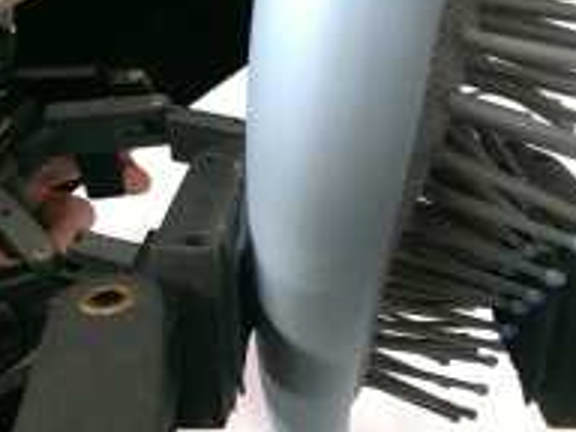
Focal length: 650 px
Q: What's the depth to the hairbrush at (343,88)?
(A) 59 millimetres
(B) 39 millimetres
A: A
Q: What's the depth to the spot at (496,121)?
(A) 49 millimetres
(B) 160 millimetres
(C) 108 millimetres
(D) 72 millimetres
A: D
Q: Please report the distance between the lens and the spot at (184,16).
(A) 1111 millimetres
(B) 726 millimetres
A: A
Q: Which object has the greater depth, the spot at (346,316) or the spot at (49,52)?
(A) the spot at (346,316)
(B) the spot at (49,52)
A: B
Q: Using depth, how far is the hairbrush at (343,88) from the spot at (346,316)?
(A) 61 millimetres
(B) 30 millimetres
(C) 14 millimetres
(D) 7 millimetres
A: B
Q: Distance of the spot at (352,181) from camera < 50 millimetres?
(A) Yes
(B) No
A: B
